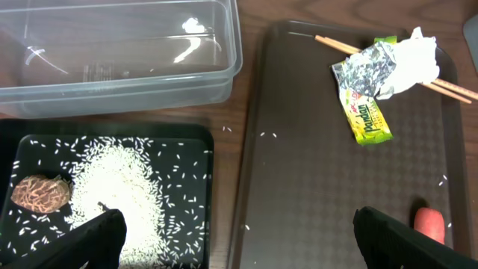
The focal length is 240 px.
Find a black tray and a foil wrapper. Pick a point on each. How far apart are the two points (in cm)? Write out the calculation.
Black tray: at (314, 175), depth ≈ 32.5 cm
Foil wrapper: at (362, 72), depth ≈ 33.2 cm
Offset in the image plane ≈ 15.7 cm
Depth offset = 33.2 − 32.5 = 0.7 cm
Distance = √(offset in the image plane² + depth offset²) = √(15.7² + 0.7²) = 15.7 cm
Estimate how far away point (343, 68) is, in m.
0.345
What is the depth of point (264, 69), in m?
0.362
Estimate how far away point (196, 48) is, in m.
0.366
